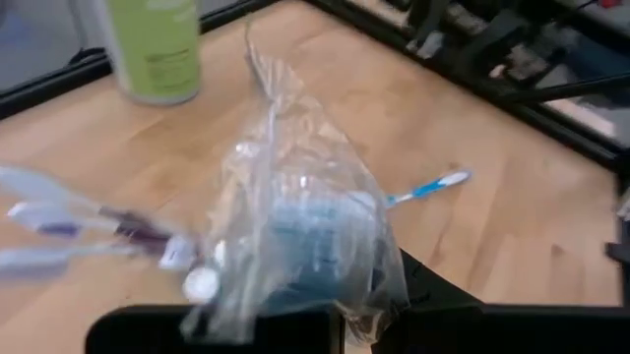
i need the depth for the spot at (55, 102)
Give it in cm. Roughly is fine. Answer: The spot at (55, 102) sits about 39cm away.
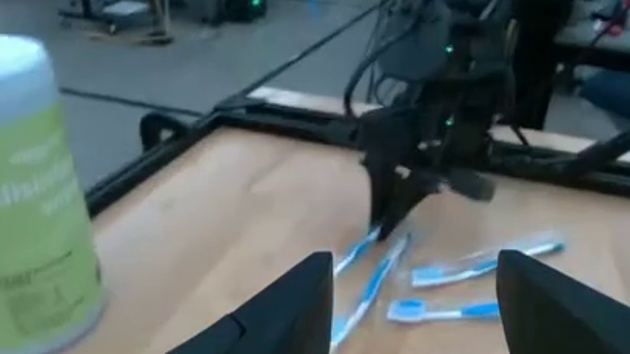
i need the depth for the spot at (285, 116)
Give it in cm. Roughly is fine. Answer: The spot at (285, 116) sits about 76cm away.
